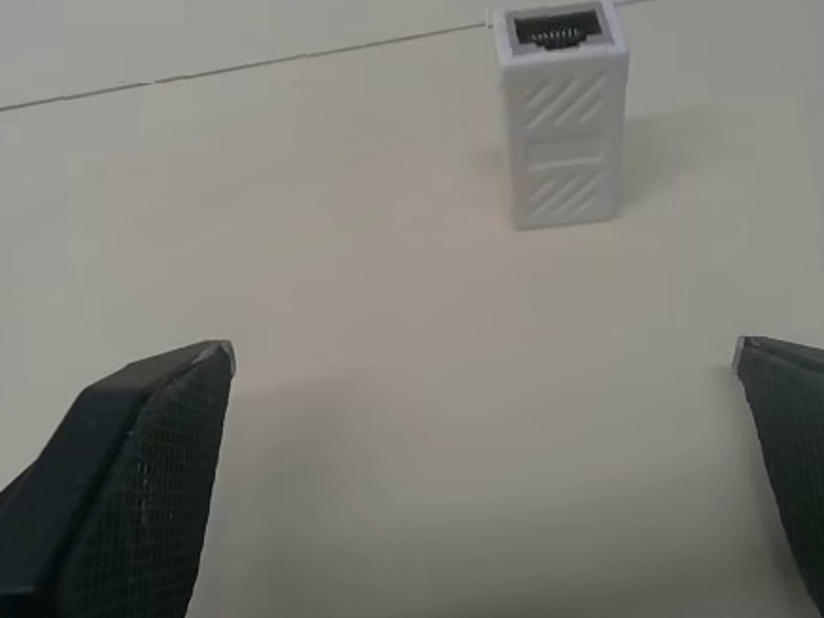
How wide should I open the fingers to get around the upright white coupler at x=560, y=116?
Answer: 0.018 m.
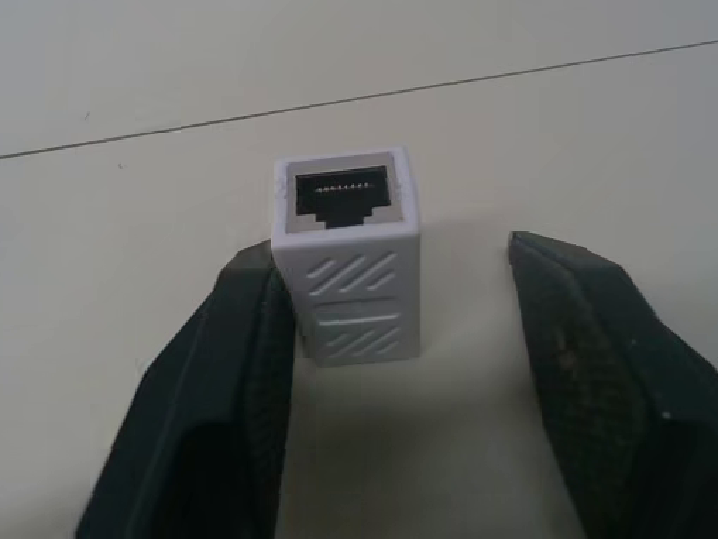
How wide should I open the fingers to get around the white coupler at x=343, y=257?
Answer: 0.020 m.
